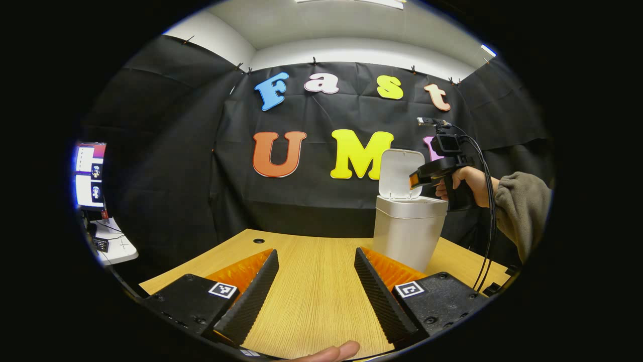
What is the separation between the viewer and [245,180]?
0.789 metres

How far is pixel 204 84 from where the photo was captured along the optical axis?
1.869 ft

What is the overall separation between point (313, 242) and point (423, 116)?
1033 mm

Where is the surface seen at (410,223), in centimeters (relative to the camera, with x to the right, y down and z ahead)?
(22.0, 10.7, 33.0)

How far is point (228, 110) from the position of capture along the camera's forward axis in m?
0.777

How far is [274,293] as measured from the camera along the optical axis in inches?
11.50

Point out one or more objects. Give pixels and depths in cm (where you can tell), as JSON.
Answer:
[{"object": "cable", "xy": [492, 220]}, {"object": "wooden desk", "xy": [311, 301], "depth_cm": 27.7}, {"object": "small white table", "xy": [113, 247]}, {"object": "monitor", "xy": [91, 173]}, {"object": "grey sleeve", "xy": [522, 210]}, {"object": "white desktop bin", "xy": [404, 236], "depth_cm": 33.5}]

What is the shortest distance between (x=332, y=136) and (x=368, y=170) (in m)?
0.271

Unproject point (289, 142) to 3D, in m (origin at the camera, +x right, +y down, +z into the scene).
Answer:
(-0.154, -0.248, 0.806)

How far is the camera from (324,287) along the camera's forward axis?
33.6 centimetres

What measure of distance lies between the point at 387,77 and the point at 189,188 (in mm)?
1422

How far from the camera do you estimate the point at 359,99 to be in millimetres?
803

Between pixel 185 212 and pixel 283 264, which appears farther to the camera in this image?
pixel 185 212

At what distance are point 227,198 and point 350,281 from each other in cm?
76.0

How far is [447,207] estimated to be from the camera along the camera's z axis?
321mm

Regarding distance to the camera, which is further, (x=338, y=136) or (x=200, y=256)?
(x=338, y=136)

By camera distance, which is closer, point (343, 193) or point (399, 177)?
point (399, 177)

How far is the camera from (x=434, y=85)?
2.374 ft
